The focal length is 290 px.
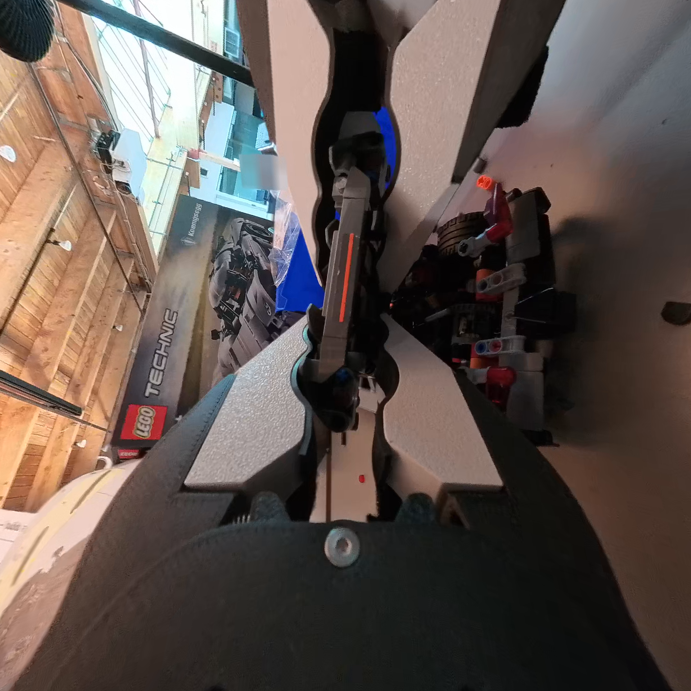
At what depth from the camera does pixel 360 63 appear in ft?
0.334

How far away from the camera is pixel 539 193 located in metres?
0.132

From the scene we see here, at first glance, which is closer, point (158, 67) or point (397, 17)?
point (397, 17)

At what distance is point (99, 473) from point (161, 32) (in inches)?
52.73

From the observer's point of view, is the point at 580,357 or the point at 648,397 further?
the point at 580,357

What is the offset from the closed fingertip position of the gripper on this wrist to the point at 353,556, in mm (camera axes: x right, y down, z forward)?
(1, 52, -102)

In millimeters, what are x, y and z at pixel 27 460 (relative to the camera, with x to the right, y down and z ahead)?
(-4287, 1544, 3904)

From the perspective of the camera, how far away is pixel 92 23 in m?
2.906

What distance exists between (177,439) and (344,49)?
126 mm

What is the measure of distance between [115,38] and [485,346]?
629.9 cm

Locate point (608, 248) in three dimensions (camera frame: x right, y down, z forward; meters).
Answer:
(0.119, -0.044, 0.132)

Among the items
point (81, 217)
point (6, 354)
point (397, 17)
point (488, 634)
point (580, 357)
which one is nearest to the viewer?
point (488, 634)

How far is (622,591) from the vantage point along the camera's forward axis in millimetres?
111

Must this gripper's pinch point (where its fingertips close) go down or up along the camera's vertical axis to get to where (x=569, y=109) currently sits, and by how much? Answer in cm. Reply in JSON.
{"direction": "up", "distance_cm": 11.3}

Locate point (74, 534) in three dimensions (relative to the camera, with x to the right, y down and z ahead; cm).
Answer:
(-22.7, 15.8, 24.3)

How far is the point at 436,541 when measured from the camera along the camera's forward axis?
1.96 inches

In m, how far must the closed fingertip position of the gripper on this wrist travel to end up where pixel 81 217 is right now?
5.922

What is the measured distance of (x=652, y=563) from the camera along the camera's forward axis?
10.4 cm

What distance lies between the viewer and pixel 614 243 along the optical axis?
13.0 centimetres

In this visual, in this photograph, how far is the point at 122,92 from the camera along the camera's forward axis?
13.283 ft

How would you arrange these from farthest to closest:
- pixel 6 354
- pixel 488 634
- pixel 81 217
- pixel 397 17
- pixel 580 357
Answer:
pixel 81 217 → pixel 6 354 → pixel 580 357 → pixel 397 17 → pixel 488 634

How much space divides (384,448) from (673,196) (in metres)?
0.151

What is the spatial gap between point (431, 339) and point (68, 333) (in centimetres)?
522.9

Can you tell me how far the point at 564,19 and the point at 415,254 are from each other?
186 mm

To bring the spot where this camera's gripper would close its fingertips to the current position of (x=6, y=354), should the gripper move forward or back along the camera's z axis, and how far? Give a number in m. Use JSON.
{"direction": "forward", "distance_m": 3.073}

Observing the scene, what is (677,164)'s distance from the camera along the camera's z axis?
0.113m

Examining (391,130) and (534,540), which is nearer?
(534,540)
